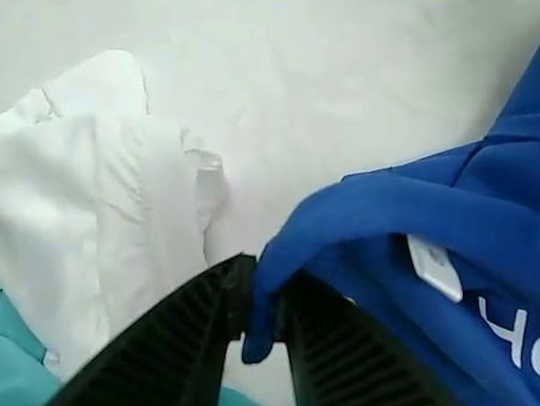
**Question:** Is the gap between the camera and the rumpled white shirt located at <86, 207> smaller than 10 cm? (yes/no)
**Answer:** No

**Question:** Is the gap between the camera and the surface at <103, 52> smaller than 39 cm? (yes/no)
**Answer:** Yes

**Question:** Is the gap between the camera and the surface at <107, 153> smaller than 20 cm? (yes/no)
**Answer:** No

